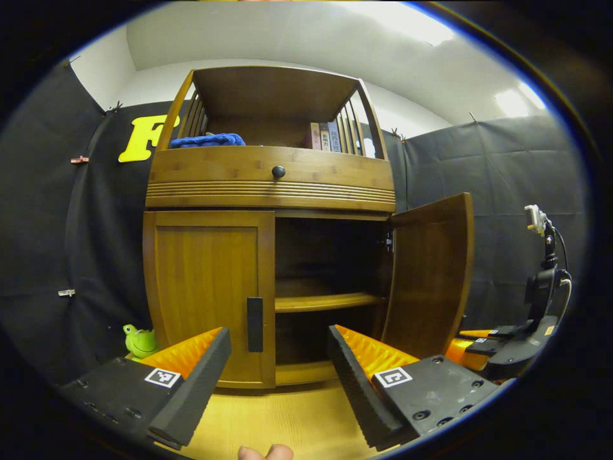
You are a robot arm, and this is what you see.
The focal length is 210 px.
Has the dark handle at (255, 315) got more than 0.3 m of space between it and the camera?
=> Yes.
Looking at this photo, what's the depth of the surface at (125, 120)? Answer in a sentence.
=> The distance between the lens and the surface at (125, 120) is 0.569 m.
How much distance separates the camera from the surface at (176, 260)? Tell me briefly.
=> The depth at the surface at (176, 260) is 0.340 m.
